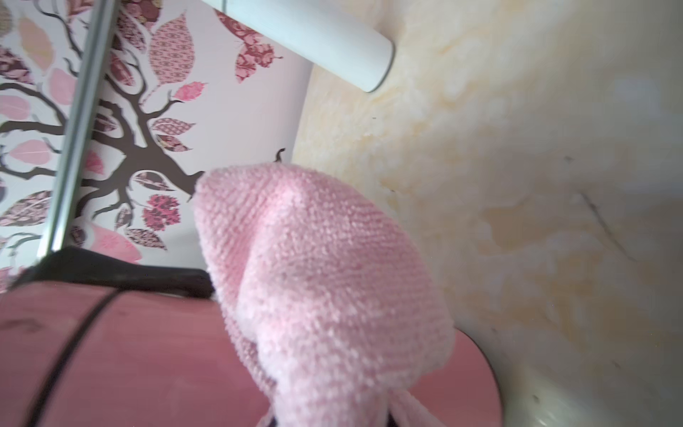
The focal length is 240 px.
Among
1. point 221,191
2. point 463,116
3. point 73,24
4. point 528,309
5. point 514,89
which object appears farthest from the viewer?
point 73,24

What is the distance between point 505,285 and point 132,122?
2.394ft

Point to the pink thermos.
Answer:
[148,351]

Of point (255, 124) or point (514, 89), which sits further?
point (255, 124)

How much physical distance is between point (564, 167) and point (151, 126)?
72.2cm

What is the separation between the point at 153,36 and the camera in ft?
1.815

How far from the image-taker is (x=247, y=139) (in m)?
0.658

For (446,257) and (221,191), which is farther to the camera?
(446,257)

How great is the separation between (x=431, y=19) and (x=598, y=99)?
197 millimetres

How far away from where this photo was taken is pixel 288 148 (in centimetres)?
70.2

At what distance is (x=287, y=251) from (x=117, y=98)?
711 millimetres

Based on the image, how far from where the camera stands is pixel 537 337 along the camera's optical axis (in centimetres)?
13.0

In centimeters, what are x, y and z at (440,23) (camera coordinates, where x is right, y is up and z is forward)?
(11.3, 17.8, 25.0)

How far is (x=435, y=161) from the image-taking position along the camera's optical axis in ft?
0.716

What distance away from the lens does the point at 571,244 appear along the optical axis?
0.414 ft

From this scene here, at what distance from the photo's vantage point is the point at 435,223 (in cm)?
20.3

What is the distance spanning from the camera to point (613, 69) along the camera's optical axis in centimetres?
12.6

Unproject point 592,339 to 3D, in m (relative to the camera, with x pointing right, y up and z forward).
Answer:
(0.122, -0.059, 0.113)
